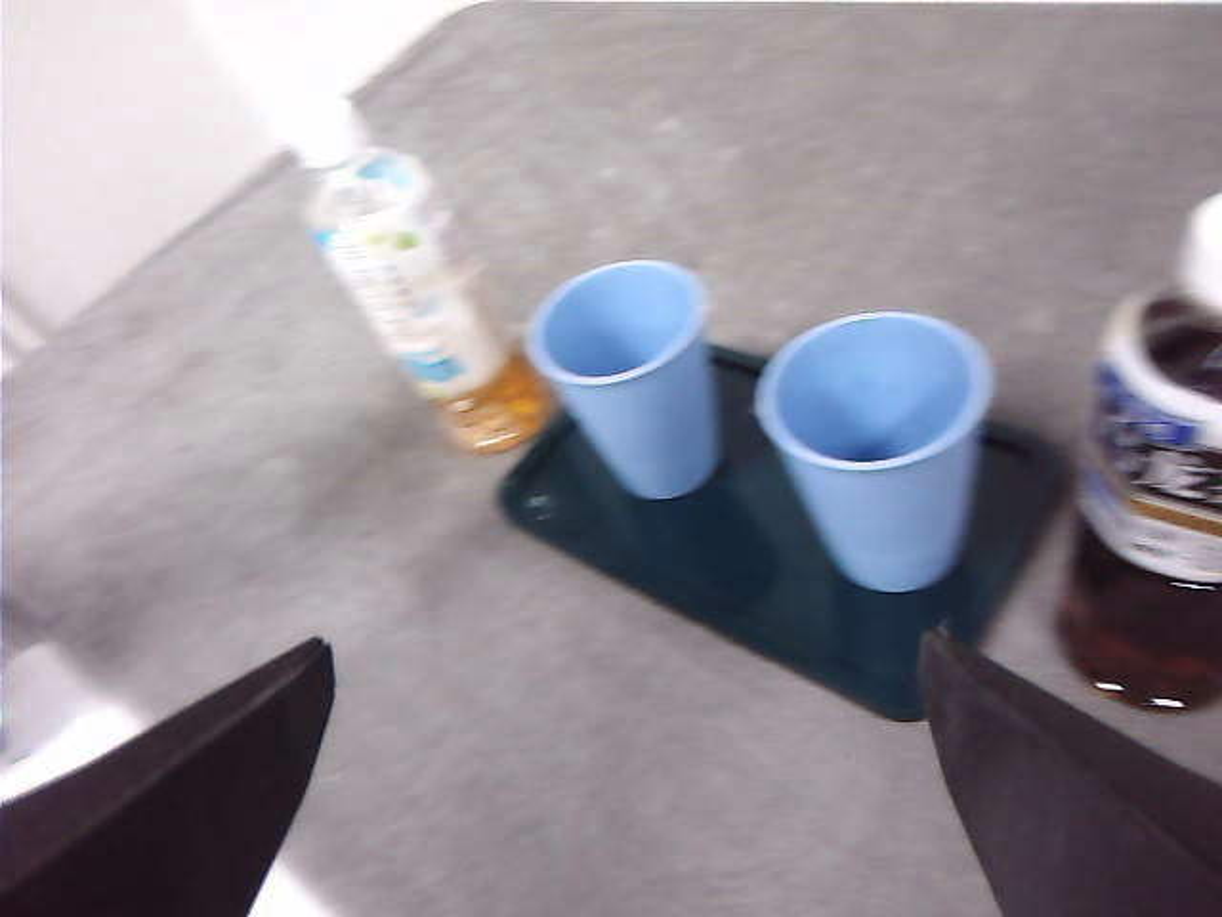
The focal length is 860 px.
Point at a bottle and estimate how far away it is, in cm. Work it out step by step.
Position in the image: (379, 220)
Edge pixels: (312, 108), (513, 444)
Size in pixels = √((513 - 312)² + (444 - 108)²) = 392 px
Actual size ≈ 20.9 cm
Depth = focal length × actual size / size in pixels = 860 × 20.9 / 392 = 45.9 cm
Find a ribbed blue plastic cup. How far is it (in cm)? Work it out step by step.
Position in the image: (871, 402)
Edge pixels: (841, 569), (889, 312)
Size in pixels = √((889 - 841)² + (569 - 312)²) = 261 px
Actual size ≈ 11.7 cm
Depth = focal length × actual size / size in pixels = 860 × 11.7 / 261 = 38.6 cm
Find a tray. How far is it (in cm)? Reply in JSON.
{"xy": [732, 554], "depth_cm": 42.7}
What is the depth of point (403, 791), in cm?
40.3
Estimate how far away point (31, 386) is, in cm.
73.9
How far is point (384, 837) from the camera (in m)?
0.392
